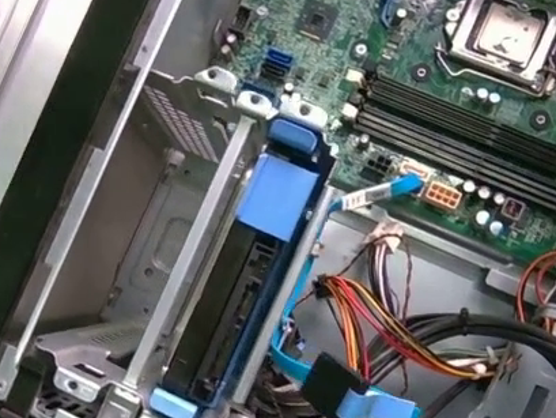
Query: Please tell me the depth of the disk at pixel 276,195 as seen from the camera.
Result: 19.6 centimetres
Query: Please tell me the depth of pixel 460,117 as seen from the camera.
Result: 34.2 centimetres
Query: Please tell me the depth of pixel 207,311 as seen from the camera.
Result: 19.5 centimetres
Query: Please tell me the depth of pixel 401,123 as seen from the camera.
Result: 34.2 centimetres
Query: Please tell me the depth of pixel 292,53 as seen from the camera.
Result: 35.4 centimetres
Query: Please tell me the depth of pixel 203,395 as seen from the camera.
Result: 19.1 centimetres
